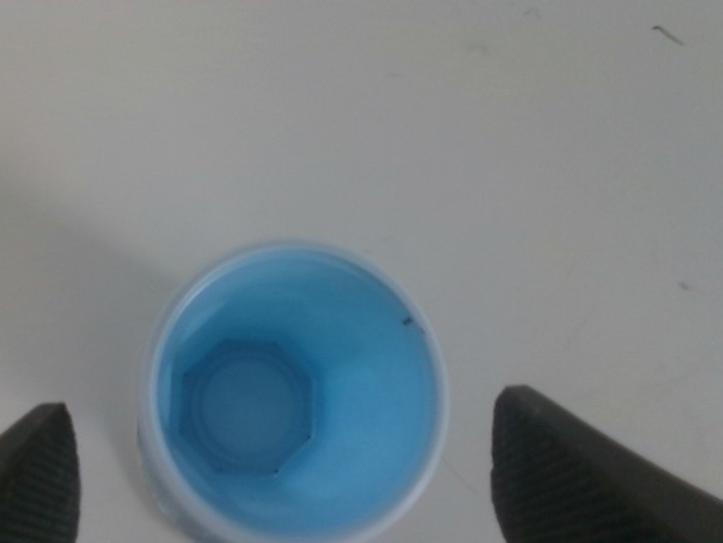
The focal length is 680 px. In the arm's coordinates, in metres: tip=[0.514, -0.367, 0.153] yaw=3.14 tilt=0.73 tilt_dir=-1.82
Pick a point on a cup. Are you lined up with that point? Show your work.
Cup: pixel (294, 395)
Where the gripper would land if it went straight down: (220, 471)
Offset right in the image ~ 0.025 m
Offset up in the image ~ 0.023 m
Image right, in the arm's axes = (cos(yaw), sin(yaw)) = (cos(3.14), sin(3.14)) = (-1.000, 0.002)
Image up, in the arm's axes = (-sin(yaw), cos(yaw)) = (-0.002, -1.000)
Move = offset right * image right + offset up * image up = 0.025 * (-1.000, 0.002) + 0.023 * (-0.002, -1.000) = (-0.025, -0.023) m
Goal = tip + move = (0.514, -0.367) + (-0.025, -0.023) = (0.489, -0.390) m
Distance to move = sqrt((-0.025)**2 + (-0.023)**2) = 0.034 m
Lined up (within 0.02 m)? 0.034 >= 0.02, so no
